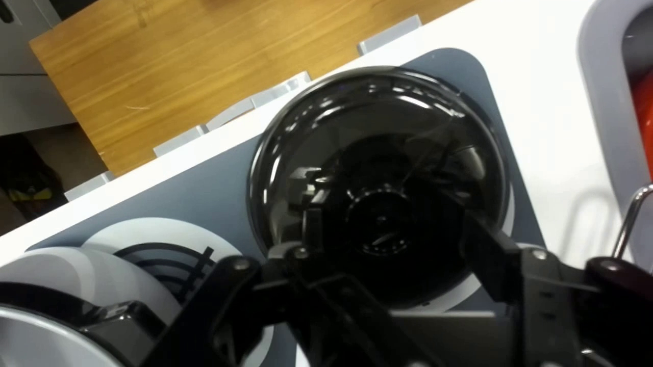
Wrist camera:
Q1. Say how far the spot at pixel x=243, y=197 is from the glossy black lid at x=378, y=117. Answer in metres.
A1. 0.072

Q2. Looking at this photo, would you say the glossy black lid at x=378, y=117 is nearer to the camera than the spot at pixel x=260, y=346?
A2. Yes

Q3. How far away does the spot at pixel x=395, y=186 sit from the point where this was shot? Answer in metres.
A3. 0.167

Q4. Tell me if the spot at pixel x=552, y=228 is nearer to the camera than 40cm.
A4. Yes

